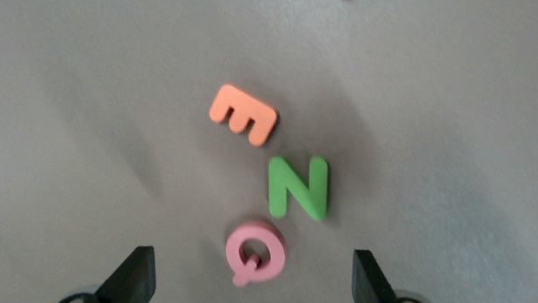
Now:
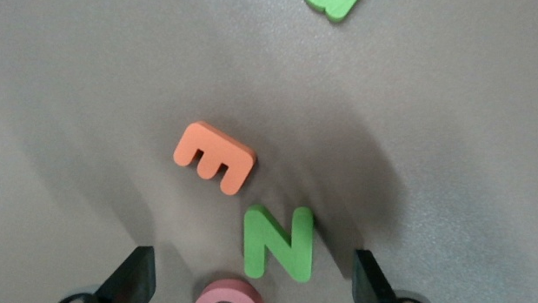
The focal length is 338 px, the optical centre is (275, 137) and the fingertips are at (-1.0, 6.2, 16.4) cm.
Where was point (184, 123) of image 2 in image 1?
[217, 85]
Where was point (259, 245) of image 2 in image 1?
[281, 189]
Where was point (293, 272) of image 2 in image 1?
[311, 211]
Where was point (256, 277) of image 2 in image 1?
[280, 216]
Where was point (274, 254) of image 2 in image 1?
[294, 196]
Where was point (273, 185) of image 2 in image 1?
[292, 136]
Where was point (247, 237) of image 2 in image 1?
[271, 182]
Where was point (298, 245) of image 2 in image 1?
[315, 188]
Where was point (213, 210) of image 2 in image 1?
[242, 160]
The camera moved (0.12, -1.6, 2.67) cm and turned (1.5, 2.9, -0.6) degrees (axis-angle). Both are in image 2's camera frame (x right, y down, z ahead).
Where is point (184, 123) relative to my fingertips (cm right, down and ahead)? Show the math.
In image 1: (217, 85)
Lens distortion: small
Without the rotation = (217, 85) rotated by (-1.5, -2.9, 0.6) degrees = (200, 93)
Parallax in y = 93 - 123 = -30 px
Pixels from centre = 93 - 137 = -44 px
Depth = (focal length * move down - pixels from centre * move ahead) / parallax = (338 * (-1.6) - (-44) * 2.67) / (-30) = (-540.8 - (-117.48)) / (-30) = -423.32 / (-30) = 14.1 cm
Right of the camera = (x - centre x) * depth / focal length = (184 - 275) * 14.1 / 338 = -3.8 cm
Down from the camera = (y - centre y) * depth / focal length = (123 - 137) * 14.1 / 338 = -0.6 cm
Offset = (right, down, depth) - fingertips = (-3.8, -0.6, 14.1) - (-1.0, 6.2, 16.4) = (-2.8, -6.8, -2.3) cm
If I closed now, would that point be between the fingertips? no
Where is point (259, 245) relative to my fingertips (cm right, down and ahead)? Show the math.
In image 1: (281, 189)
Lens distortion: small
Without the rotation = (281, 189) rotated by (-1.5, -2.9, 0.6) degrees = (263, 198)
Parallax in y = 198 - 245 = -47 px
Pixels from centre = 198 - 137 = 61 px
Depth = (focal length * move down - pixels from centre * move ahead) / parallax = (338 * (-1.6) - 61 * 2.67) / (-47) = (-540.8 - 162.87) / (-47) = -703.67 / (-47) = 15.0 cm
Right of the camera = (x - centre x) * depth / focal length = (259 - 275) * 15.0 / 338 = -0.7 cm
Down from the camera = (y - centre y) * depth / focal length = (245 - 137) * 15.0 / 338 = 4.8 cm
Offset = (right, down, depth) - fingertips = (-0.7, 4.8, 15.0) - (-1.0, 6.2, 16.4) = (0.3, -1.4, -1.4) cm
If I closed now, would that point be between the fingertips? maybe
